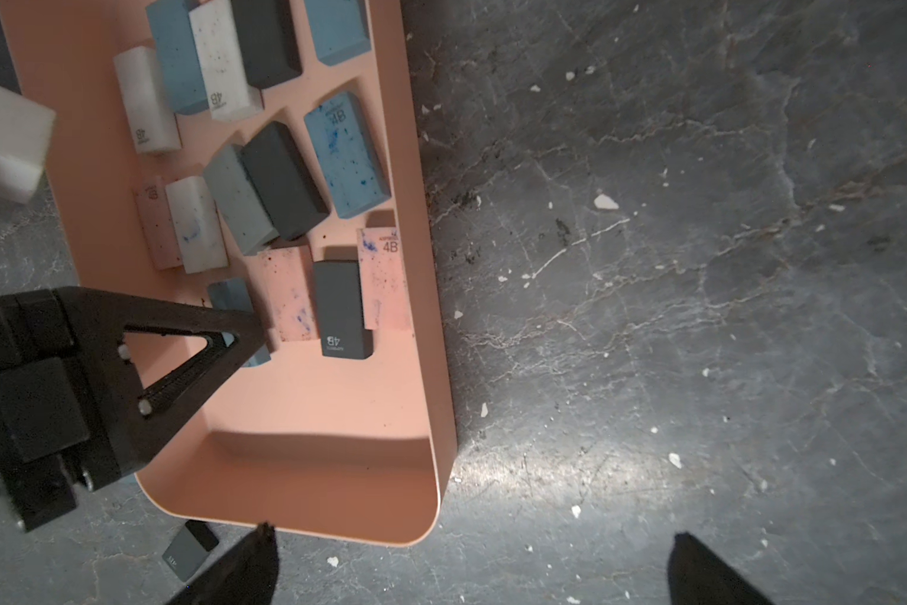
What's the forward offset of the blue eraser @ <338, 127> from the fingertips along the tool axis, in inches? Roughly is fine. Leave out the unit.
5
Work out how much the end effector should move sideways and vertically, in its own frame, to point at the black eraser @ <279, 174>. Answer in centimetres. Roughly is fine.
left 9, up 6
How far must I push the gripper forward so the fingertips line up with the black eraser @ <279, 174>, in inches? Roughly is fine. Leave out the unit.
5
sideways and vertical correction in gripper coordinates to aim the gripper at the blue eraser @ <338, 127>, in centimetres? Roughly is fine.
left 6, up 8
